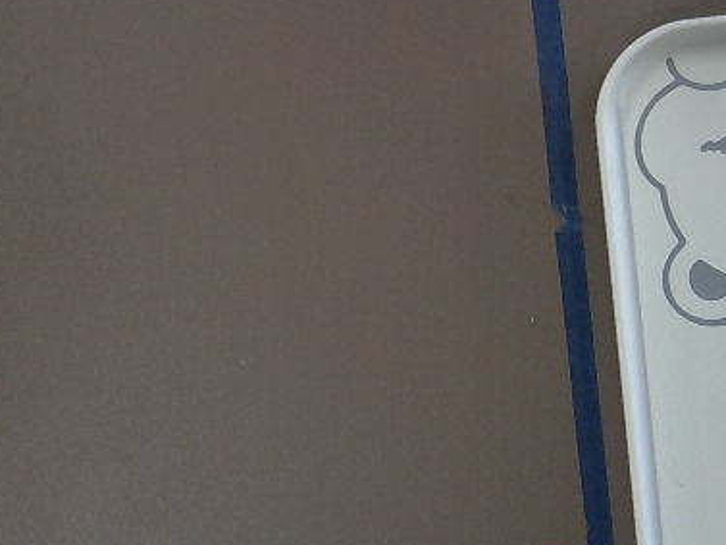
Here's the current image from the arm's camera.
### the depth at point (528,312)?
13.1 inches

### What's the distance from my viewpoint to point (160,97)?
13.4 inches

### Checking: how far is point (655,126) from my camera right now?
12.5 inches

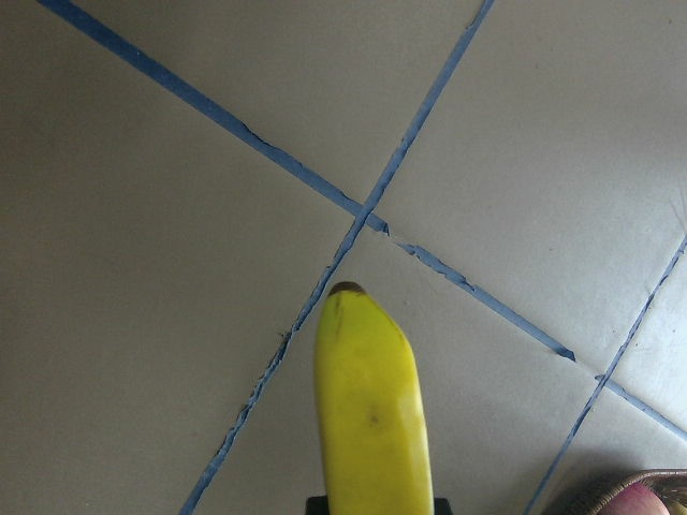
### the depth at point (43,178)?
11.1 inches

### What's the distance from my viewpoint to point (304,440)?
16.3 inches

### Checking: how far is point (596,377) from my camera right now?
22.7 inches

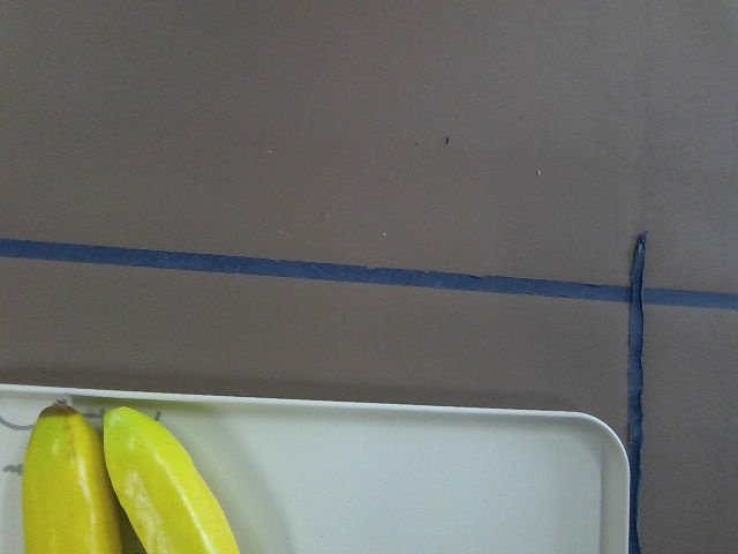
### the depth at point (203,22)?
12.5 inches

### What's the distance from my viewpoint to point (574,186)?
13.2 inches

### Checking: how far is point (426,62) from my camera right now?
13.0 inches

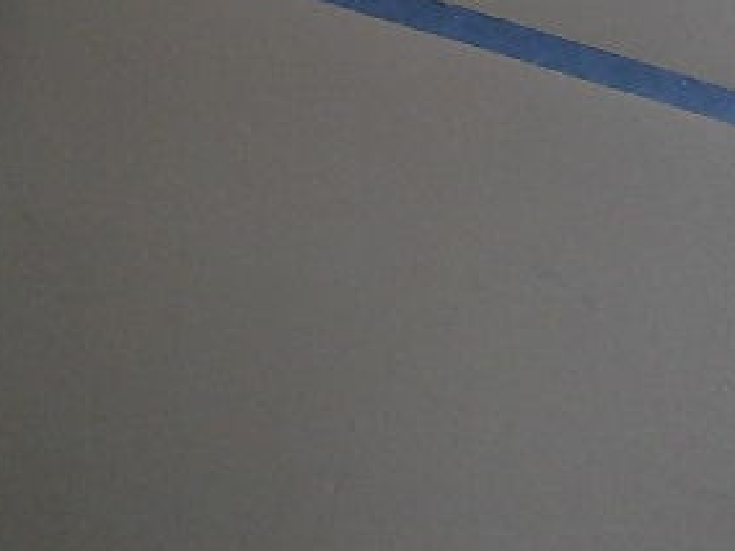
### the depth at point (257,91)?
12.9 inches

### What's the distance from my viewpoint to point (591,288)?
14.1 inches

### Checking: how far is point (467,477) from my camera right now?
13.9 inches

